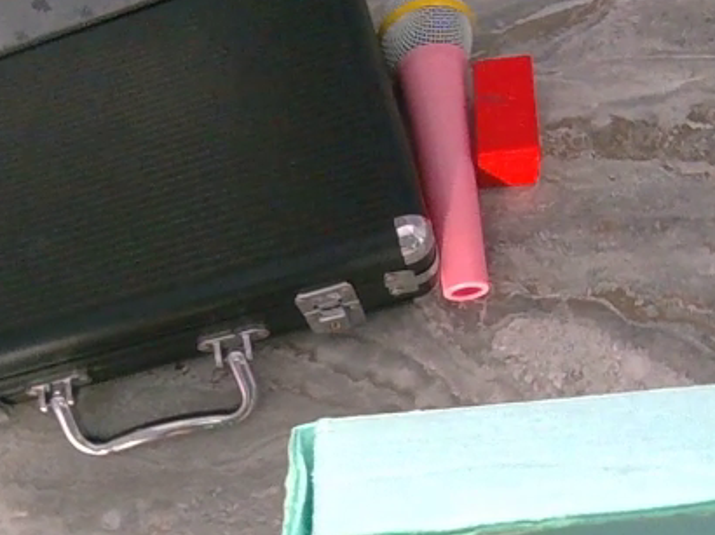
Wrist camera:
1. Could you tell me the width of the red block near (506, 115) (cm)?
3 cm
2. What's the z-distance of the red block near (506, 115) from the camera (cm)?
34 cm
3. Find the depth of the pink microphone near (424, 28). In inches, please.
14 in
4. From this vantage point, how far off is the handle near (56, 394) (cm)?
34 cm
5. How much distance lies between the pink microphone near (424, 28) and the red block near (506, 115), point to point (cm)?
6 cm
